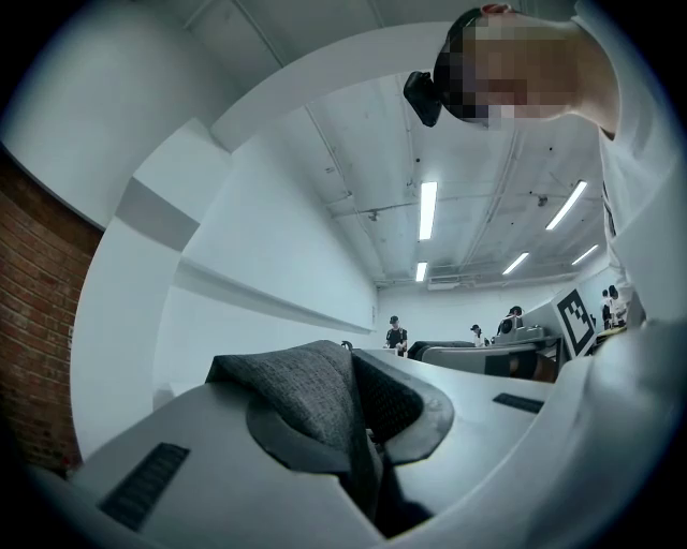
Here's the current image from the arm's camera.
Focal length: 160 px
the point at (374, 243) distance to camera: 12ft.
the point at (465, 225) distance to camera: 10ft.
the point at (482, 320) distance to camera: 15ft.
